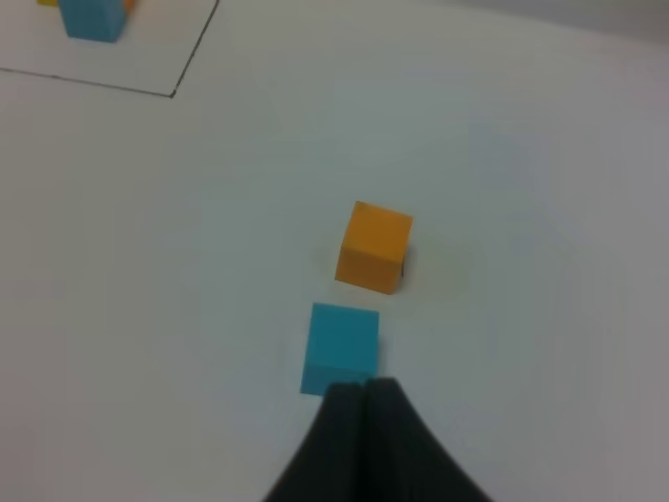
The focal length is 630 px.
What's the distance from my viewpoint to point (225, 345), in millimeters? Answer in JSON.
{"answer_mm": 389}
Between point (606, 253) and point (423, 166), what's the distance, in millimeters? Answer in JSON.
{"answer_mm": 151}
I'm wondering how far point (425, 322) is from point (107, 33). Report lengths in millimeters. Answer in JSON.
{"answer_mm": 354}
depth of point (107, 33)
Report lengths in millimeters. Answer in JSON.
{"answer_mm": 531}
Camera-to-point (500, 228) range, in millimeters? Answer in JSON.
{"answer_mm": 476}
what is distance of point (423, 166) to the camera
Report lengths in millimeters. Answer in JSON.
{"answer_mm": 506}
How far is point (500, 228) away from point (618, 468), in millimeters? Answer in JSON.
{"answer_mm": 181}
